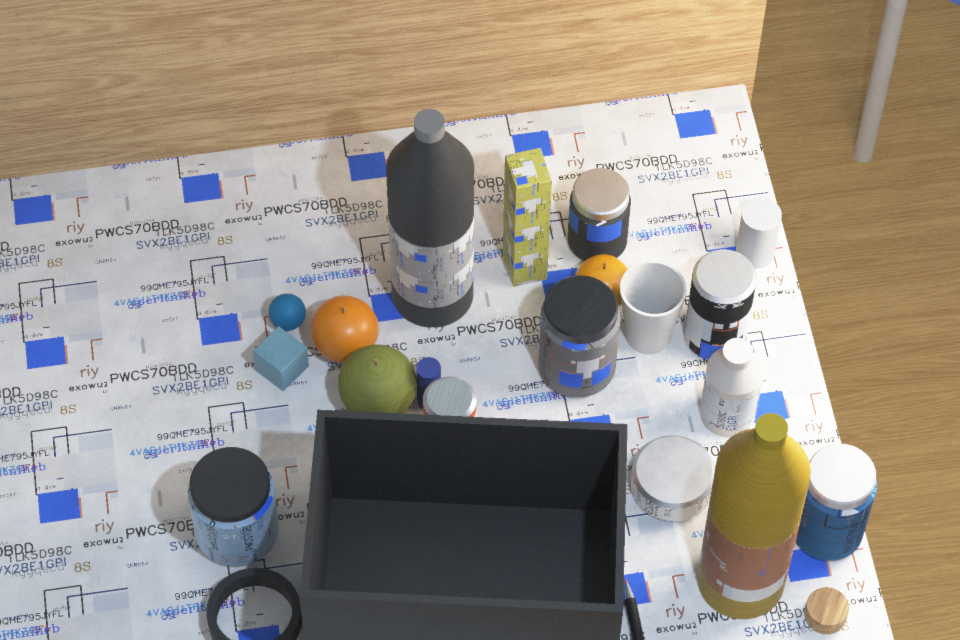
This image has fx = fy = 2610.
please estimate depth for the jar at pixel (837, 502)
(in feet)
The distance between the lens and the jar at pixel (837, 502) is 8.3 ft.
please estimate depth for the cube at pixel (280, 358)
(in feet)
The distance between the lens and the cube at pixel (280, 358) is 8.9 ft.
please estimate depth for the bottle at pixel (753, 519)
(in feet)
The distance between the lens and the bottle at pixel (753, 519) is 7.9 ft.
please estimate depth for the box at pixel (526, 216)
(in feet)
The distance between the lens and the box at pixel (526, 216) is 8.8 ft.
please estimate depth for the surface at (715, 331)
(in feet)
The distance between the lens and the surface at (715, 331) is 8.9 ft.
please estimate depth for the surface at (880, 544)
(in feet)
The distance between the lens and the surface at (880, 544) is 11.7 ft.
